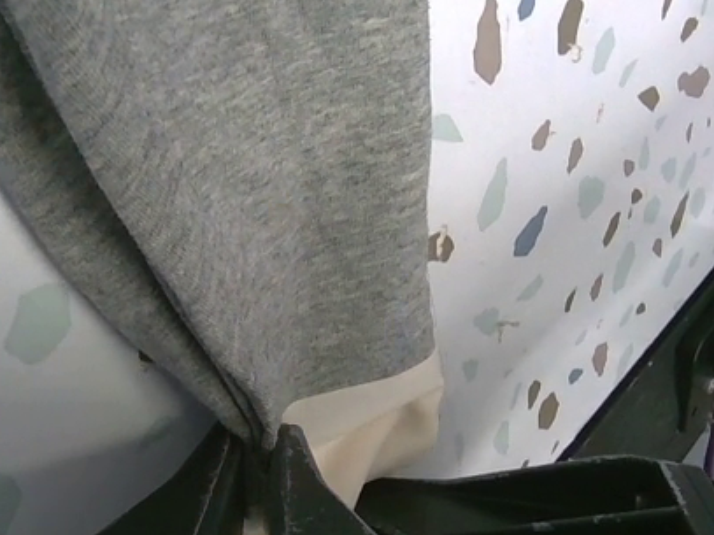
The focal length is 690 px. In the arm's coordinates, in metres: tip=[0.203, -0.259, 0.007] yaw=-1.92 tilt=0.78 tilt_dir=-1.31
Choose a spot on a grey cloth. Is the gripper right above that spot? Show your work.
Grey cloth: at (186, 79)
Where the gripper would land: (237, 420)
Offset right in the picture ≈ -0.013 m
Offset up in the picture ≈ 0.073 m
Picture right, in the arm's axes = (cos(yaw), sin(yaw)) = (cos(-1.92), sin(-1.92)) = (-0.342, -0.940)
Picture up, in the arm's axes = (-sin(yaw), cos(yaw)) = (0.940, -0.342)
Move = offset right × picture right + offset up × picture up = -0.013 × (-0.342, -0.940) + 0.073 × (0.940, -0.342) = (0.073, -0.013) m
New position = tip + move = (0.203, -0.259) + (0.073, -0.013) = (0.276, -0.272) m
Length of the move = √(0.073² + (-0.013)²) = 0.074 m
Lined up (within 0.02 m)? 0.074 ≥ 0.02, so no
